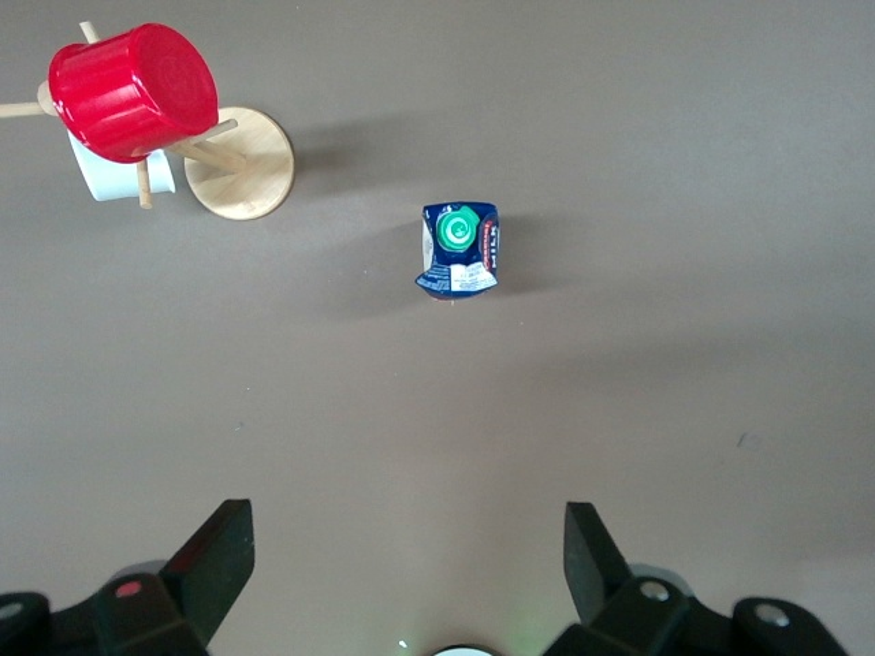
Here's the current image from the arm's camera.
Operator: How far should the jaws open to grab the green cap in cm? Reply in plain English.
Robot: I'd put it at 3.1 cm.
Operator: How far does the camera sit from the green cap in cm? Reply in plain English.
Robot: It's roughly 41.6 cm from the lens.
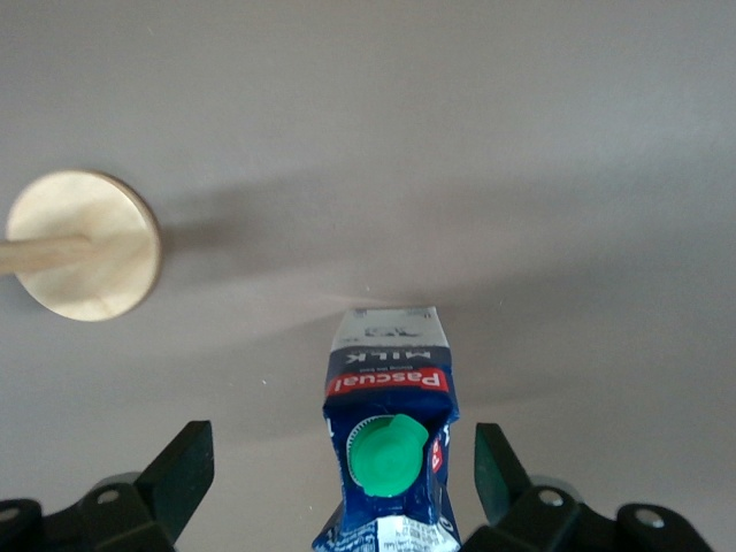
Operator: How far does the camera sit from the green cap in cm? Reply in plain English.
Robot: It's roughly 17.4 cm from the lens.
